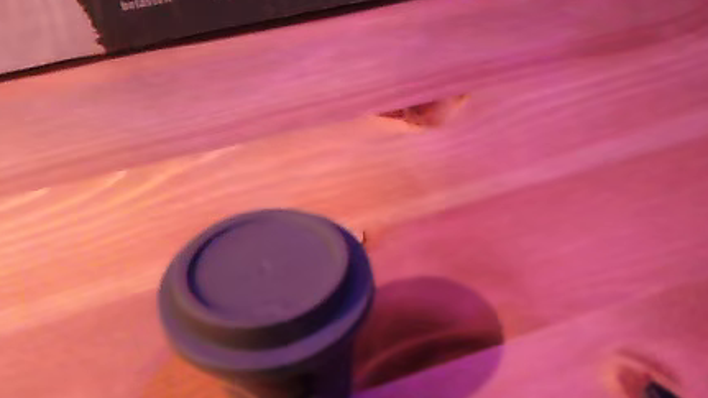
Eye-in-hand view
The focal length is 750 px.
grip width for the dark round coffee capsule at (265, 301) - 0.035m
